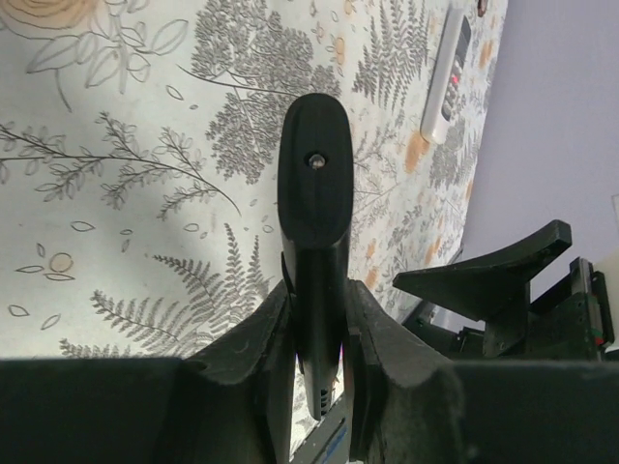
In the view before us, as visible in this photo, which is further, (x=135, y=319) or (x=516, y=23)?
(x=516, y=23)

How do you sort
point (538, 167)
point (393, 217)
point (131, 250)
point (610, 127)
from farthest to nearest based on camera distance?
point (538, 167)
point (610, 127)
point (393, 217)
point (131, 250)

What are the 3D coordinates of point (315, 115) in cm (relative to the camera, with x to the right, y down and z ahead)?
(0.1, -2.2, 8.1)

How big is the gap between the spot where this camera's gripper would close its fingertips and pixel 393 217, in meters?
0.29

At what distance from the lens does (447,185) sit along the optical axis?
0.60 meters

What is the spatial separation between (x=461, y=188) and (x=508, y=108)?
0.17m

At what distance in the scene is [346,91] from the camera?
28.5cm

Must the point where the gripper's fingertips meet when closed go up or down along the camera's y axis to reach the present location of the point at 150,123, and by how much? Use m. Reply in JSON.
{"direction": "up", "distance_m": 0.062}

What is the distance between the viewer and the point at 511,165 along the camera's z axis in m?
0.74

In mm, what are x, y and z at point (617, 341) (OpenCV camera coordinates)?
(160, 57, 205)

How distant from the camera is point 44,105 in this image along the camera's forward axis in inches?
5.14

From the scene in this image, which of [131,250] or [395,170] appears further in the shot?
[395,170]

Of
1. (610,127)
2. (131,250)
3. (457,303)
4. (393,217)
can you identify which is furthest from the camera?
(610,127)

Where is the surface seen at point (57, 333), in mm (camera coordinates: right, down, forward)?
(-90, 36, 152)

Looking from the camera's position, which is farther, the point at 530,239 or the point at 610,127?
the point at 610,127

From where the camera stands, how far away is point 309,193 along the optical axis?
78 millimetres

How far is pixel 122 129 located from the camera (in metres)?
0.15

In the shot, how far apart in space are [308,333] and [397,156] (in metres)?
0.32

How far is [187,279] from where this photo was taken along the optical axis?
20.0cm

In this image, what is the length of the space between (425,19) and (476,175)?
0.47 meters

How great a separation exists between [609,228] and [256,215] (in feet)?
2.33

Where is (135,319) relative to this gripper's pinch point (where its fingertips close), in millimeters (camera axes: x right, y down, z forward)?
(-79, 17, 31)

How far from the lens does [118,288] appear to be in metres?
0.17

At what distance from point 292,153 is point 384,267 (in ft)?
1.24

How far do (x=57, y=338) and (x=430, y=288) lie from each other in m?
0.24

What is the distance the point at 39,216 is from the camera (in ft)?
0.45

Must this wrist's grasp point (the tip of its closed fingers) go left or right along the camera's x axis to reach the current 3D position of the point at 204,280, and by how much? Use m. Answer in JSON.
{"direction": "left", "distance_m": 0.058}
